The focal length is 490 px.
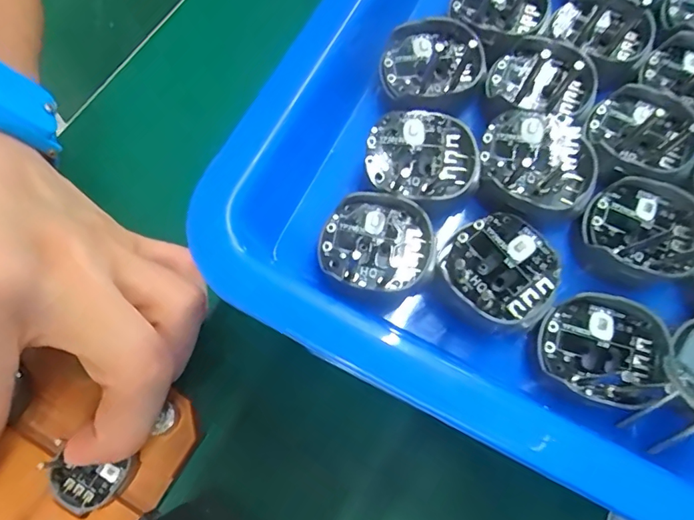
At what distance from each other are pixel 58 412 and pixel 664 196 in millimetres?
212

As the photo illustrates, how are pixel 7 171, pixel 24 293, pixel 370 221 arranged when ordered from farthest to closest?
pixel 7 171, pixel 24 293, pixel 370 221

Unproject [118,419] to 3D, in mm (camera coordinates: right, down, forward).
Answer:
(-72, 50, 153)

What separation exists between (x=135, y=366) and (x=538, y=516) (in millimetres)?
167

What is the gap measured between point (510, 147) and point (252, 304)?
0.079m

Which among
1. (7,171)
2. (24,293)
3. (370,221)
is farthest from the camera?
(7,171)

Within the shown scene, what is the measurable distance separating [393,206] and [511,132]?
0.121 ft

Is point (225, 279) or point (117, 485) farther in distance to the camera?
point (117, 485)

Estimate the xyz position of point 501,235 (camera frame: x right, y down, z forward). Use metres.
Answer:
(0.037, -0.006, 0.117)

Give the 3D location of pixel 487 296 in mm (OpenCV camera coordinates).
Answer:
(33, 9, 117)

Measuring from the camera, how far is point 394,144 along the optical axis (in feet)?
0.413

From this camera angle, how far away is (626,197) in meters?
0.126

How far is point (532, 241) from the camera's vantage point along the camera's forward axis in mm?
115

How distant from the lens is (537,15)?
14.2 centimetres

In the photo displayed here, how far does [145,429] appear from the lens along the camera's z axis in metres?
0.155

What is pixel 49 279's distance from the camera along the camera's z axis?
151 millimetres

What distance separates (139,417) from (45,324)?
41 mm

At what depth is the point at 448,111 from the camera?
125 mm

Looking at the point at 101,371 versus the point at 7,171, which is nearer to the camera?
the point at 101,371

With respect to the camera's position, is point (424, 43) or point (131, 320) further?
point (131, 320)

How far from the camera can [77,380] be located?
0.184m

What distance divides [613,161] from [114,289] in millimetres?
156

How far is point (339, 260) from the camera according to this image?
118 mm
